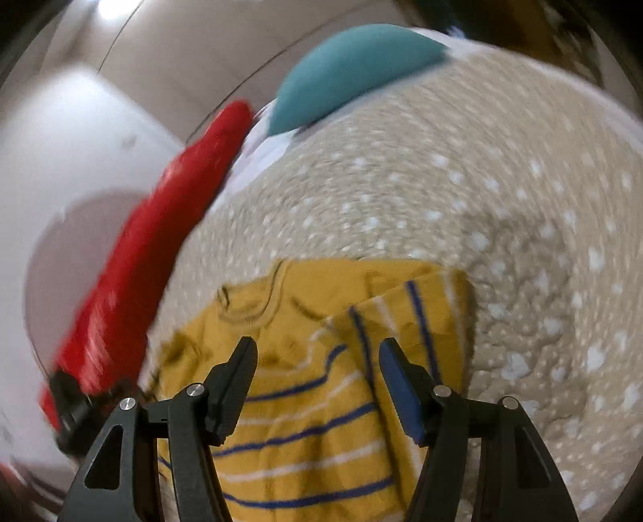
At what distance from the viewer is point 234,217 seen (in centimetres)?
42.7

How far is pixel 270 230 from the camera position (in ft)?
1.164

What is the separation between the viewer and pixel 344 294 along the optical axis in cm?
19.4

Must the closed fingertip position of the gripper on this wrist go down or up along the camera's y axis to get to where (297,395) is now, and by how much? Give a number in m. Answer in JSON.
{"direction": "down", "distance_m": 0.051}

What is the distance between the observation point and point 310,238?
284 millimetres

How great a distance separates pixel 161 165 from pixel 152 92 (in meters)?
0.705

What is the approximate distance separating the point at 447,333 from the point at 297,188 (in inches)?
11.33

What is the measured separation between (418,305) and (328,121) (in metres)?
0.439

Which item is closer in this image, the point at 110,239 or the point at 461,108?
the point at 461,108

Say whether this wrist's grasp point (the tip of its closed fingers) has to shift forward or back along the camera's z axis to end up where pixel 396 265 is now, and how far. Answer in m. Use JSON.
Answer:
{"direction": "forward", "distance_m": 0.052}

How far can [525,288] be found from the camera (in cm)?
12.2

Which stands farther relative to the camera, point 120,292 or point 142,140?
point 142,140

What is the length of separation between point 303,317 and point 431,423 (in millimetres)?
152

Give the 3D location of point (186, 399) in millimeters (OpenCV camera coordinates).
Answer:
(-43, 41, 66)

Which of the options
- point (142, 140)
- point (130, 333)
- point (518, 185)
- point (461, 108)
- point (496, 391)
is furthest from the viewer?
point (142, 140)

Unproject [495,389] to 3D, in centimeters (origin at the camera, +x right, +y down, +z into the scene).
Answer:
(10.6, 6.9, 10.9)

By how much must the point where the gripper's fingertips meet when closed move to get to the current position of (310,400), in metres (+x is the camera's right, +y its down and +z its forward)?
(-0.006, 0.050, 0.027)

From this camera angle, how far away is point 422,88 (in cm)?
29.7

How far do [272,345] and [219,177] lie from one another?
64.7 centimetres

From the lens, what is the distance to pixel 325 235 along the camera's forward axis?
0.268 metres

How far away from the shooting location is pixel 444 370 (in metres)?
0.124

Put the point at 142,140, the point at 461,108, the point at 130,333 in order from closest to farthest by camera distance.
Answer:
1. the point at 461,108
2. the point at 130,333
3. the point at 142,140

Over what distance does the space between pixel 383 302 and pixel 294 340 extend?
84mm

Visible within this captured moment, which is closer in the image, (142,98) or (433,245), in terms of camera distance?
(433,245)

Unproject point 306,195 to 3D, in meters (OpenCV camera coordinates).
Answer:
(-0.016, -0.108, 0.326)

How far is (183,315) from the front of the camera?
415 millimetres

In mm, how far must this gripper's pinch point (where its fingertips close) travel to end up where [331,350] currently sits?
35
